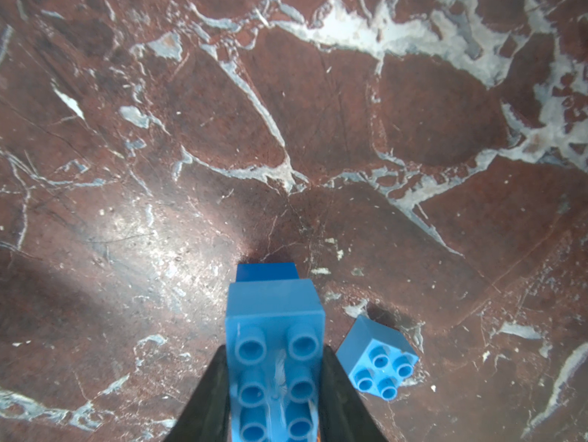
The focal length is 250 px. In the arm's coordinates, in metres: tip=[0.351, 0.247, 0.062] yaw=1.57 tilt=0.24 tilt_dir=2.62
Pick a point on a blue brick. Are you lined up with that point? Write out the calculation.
Blue brick: pixel (376, 355)
Where the gripper would land: (274, 357)
Offset right in the image ≈ 0.060 m
Offset up in the image ≈ -0.030 m
Image right, in the arm's axes = (cos(yaw), sin(yaw)) = (cos(1.57), sin(1.57)) = (0.001, 1.000)
Image up, in the arm's axes = (-sin(yaw), cos(yaw)) = (-1.000, 0.001)
Move = offset right × image right + offset up × image up = 0.060 × (0.001, 1.000) + (-0.030) × (-1.000, 0.001) = (0.030, 0.060) m
Goal = tip + move = (0.351, 0.247) + (0.030, 0.060) = (0.381, 0.307) m
Length of the move = √(0.030² + 0.060²) = 0.067 m
Lined up (within 0.02 m)? 0.067 ≥ 0.02, so no
